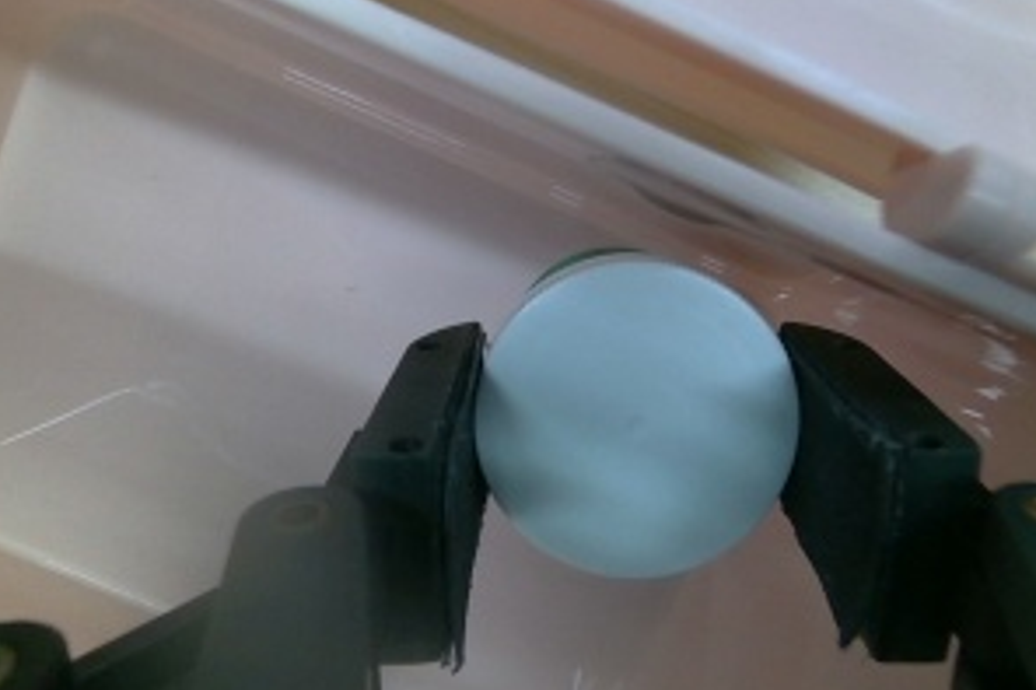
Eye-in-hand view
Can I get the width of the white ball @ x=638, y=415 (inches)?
Roughly 1.5 inches
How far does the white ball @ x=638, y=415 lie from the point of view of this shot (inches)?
Roughly 3.6 inches
